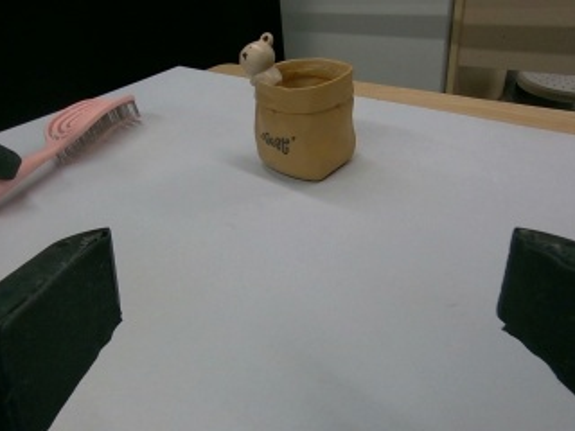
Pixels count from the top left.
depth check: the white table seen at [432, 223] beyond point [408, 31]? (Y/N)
N
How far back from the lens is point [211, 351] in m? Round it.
0.20
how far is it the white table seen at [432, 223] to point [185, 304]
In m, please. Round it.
0.16
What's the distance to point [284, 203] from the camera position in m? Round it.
0.30
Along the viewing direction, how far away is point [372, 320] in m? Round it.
0.20
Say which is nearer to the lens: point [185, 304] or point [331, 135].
point [185, 304]
